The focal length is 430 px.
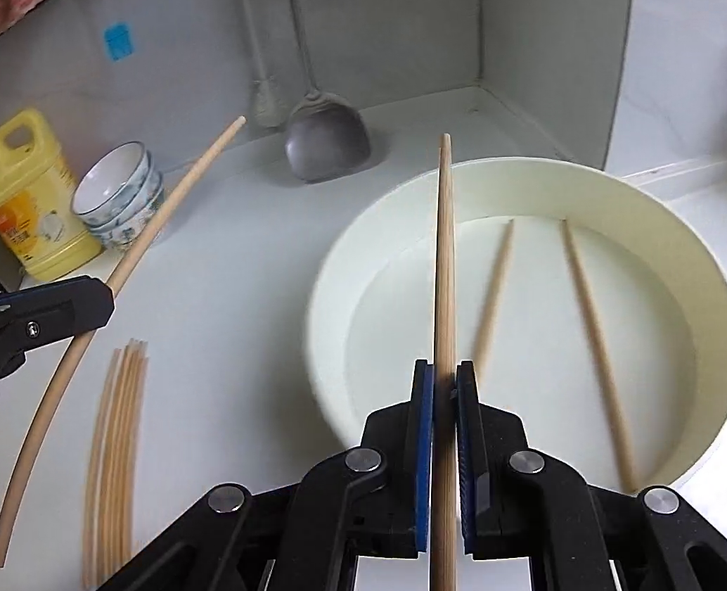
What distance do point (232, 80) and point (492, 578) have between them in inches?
21.76

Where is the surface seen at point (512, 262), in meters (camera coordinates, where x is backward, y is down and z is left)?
(-0.337, -0.026, -0.120)

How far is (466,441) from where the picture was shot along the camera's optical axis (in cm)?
8.8

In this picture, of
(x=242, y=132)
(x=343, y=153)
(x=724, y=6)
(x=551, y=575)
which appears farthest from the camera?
(x=242, y=132)

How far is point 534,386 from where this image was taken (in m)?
0.267

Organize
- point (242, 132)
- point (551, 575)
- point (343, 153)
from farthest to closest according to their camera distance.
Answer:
1. point (242, 132)
2. point (343, 153)
3. point (551, 575)

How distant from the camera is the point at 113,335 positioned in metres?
0.411

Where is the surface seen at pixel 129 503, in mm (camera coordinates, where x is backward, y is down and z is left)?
(-289, 169, 200)

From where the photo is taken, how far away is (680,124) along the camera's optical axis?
0.319 m

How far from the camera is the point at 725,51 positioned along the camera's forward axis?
25.6cm

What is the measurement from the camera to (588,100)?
0.330 meters

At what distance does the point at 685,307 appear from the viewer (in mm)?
268

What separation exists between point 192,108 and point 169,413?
1.176 ft

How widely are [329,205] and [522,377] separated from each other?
0.290m

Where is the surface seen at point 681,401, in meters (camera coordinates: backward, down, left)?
(-0.231, 0.077, -0.213)

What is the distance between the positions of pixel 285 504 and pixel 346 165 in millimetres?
453

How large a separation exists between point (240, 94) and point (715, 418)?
567 mm

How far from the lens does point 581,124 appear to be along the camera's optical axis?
0.356 meters

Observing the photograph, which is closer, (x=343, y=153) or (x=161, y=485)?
(x=161, y=485)

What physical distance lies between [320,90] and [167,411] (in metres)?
0.369

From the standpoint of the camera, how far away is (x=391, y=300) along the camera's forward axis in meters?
0.338

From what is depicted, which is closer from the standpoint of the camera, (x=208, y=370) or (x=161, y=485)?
(x=161, y=485)

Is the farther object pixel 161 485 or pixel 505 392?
pixel 161 485
